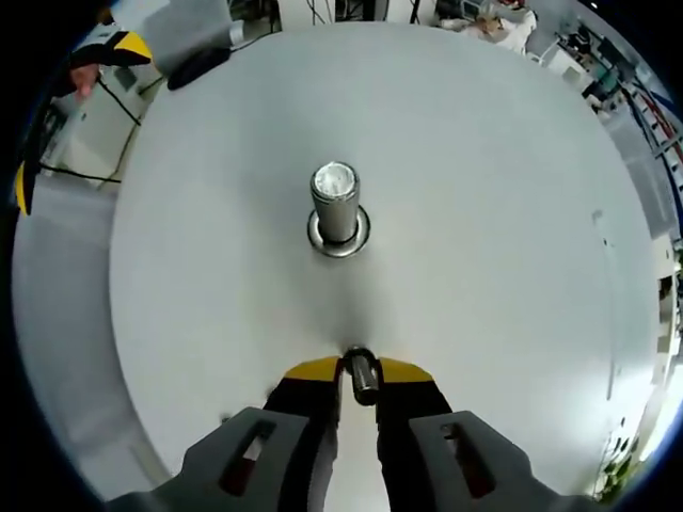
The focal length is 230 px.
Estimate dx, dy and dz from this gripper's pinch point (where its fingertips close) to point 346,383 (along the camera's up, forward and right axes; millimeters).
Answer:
(-14, 1, -7)

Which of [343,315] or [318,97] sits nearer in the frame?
[343,315]

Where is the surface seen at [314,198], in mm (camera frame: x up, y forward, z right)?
(25, 87, -15)

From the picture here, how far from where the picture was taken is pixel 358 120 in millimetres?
166

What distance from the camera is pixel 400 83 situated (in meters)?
0.18

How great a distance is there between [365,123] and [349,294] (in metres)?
0.14

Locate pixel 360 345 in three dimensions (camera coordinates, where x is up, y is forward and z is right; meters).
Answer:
(-0.051, 0.132, 0.006)

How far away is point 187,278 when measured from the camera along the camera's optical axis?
5.36 inches

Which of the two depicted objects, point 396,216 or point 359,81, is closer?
point 396,216

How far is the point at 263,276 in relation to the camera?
13.8 centimetres

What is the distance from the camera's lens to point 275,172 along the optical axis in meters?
0.15

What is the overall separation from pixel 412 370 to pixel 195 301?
147 millimetres

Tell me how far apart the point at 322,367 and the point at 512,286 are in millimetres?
148

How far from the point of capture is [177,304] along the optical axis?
13.2 centimetres

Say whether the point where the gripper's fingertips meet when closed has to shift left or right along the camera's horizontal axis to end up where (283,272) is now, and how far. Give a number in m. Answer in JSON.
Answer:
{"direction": "left", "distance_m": 0.047}

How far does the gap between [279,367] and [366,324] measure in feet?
0.20

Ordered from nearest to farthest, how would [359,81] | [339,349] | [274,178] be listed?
[339,349], [274,178], [359,81]

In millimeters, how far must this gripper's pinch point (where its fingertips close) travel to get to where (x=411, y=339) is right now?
37

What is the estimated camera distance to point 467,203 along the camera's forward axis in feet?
0.50

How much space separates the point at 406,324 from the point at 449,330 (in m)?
0.03

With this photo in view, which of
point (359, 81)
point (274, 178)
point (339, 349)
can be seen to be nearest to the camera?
point (339, 349)

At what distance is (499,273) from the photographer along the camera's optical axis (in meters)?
0.14

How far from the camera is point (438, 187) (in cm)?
15.4

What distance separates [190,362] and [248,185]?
0.14 meters

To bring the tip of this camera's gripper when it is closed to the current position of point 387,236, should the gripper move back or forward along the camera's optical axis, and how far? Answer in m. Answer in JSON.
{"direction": "forward", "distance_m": 0.020}

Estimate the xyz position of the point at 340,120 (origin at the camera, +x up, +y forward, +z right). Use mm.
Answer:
(120, 165, -8)
